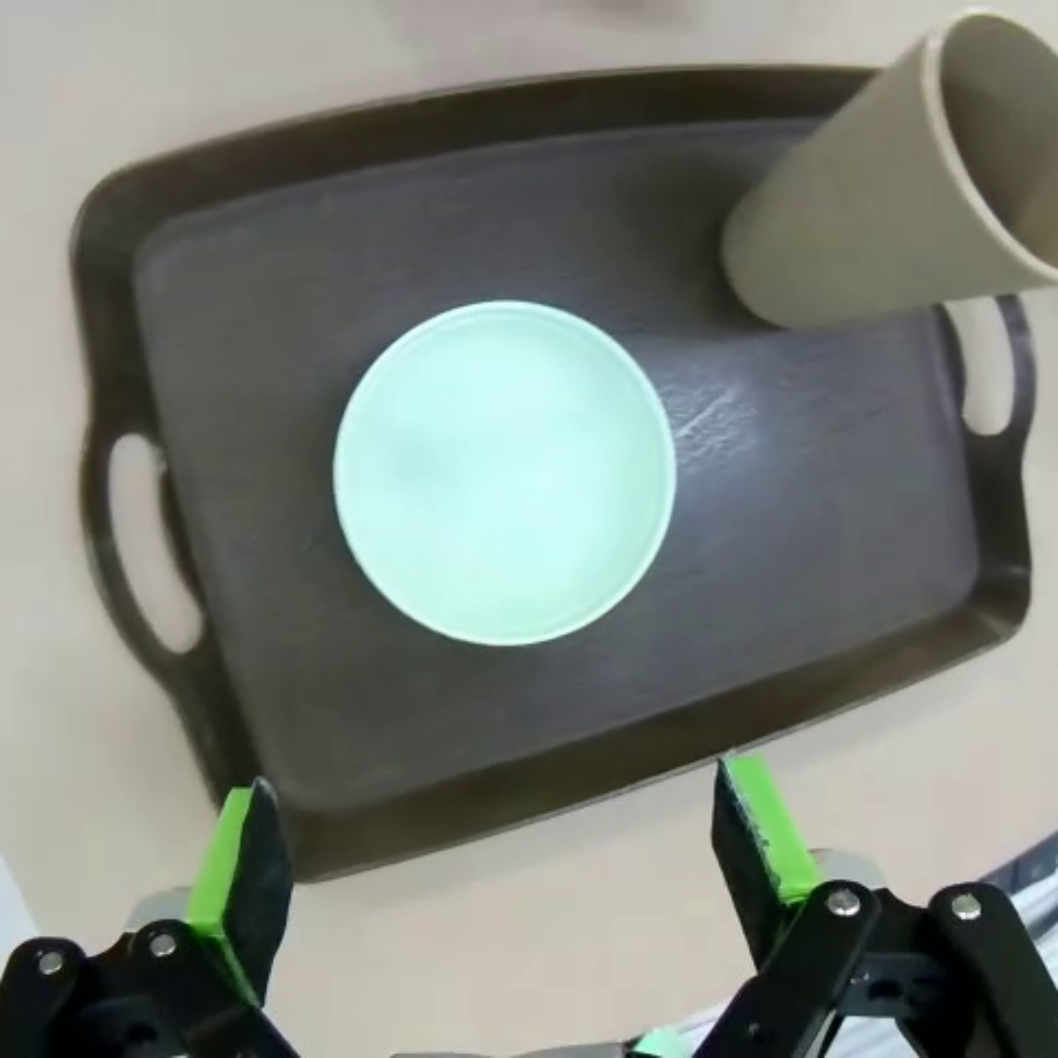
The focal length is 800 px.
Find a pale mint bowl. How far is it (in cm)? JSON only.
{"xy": [505, 450], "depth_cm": 27.9}
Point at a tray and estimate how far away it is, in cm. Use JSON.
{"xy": [845, 556], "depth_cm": 35.6}
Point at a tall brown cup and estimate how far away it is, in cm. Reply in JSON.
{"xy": [1034, 188], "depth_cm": 22.4}
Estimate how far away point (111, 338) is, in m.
0.265
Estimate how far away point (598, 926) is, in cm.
35.1
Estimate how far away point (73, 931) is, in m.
0.294
